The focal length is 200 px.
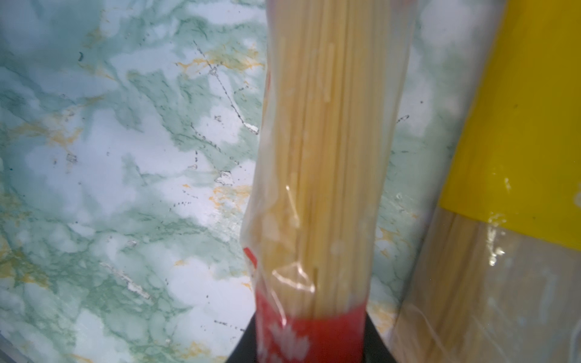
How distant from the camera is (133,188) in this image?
144 mm

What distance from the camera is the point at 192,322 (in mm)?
142

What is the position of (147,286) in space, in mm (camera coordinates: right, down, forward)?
(-115, 75, 146)

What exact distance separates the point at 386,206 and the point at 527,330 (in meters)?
0.073

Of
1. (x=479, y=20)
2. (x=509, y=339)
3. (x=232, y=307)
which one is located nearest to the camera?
(x=509, y=339)

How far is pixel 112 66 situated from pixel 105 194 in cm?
8.5

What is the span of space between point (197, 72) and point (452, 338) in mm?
194

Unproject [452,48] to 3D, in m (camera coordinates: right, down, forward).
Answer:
(0.080, -0.066, 0.113)

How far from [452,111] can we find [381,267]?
0.094 meters

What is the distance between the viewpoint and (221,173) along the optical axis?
135 millimetres

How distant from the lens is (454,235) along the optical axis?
0.318 feet

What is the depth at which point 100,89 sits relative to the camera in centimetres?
14.4

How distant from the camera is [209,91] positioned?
13.3 centimetres

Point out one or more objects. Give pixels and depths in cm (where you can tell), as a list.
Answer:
- yellow-ended bag (528, 125): 8.4 cm
- red-ended bag (327, 157)

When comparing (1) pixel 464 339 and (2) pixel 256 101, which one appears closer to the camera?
(1) pixel 464 339

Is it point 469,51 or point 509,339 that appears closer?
point 509,339

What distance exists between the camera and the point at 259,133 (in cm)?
13.0

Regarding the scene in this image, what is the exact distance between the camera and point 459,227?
9.6 centimetres
